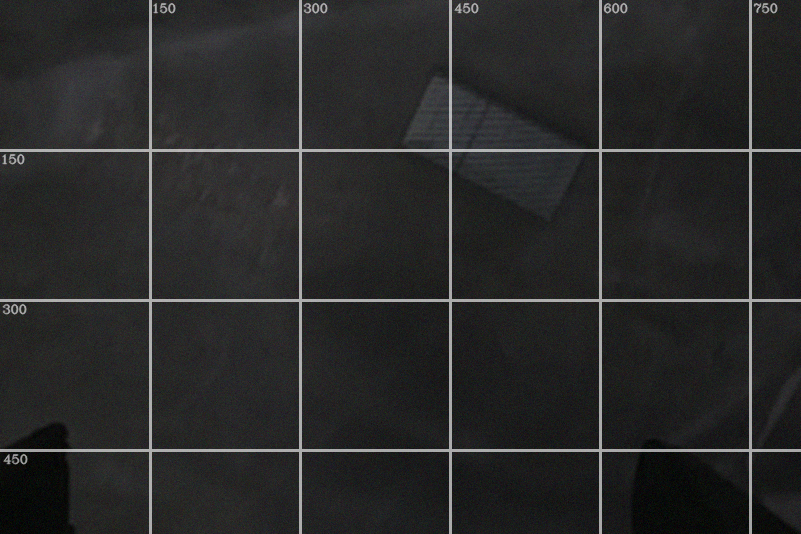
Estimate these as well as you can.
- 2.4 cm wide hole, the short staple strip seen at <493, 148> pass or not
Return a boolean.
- true
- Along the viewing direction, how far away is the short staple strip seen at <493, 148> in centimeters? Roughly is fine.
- The camera is 18 cm from the short staple strip seen at <493, 148>.
